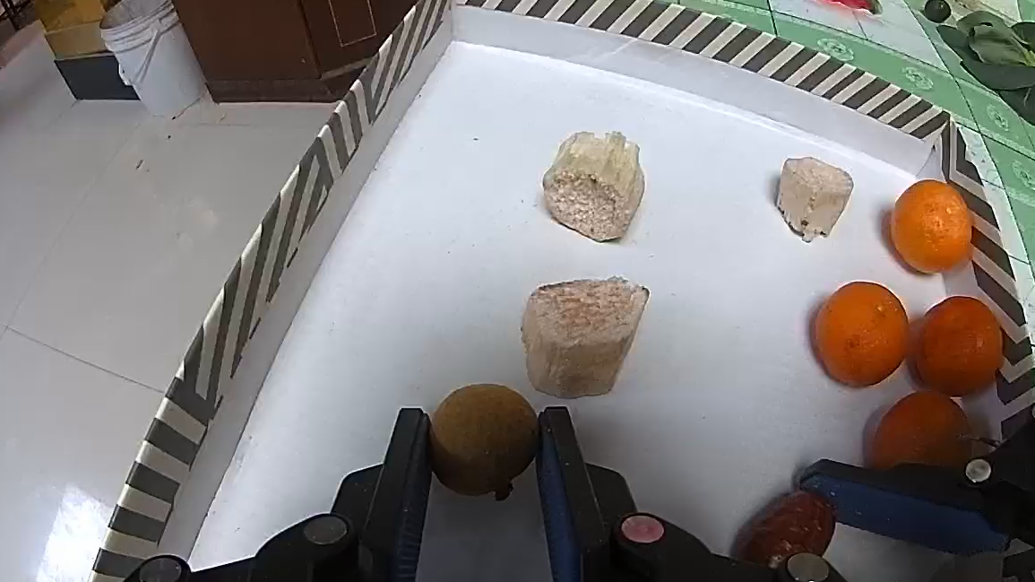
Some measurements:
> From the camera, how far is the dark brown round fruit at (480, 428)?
10.8 cm.
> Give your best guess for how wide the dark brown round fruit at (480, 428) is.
2.2 cm.
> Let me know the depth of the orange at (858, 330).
12.5 cm.
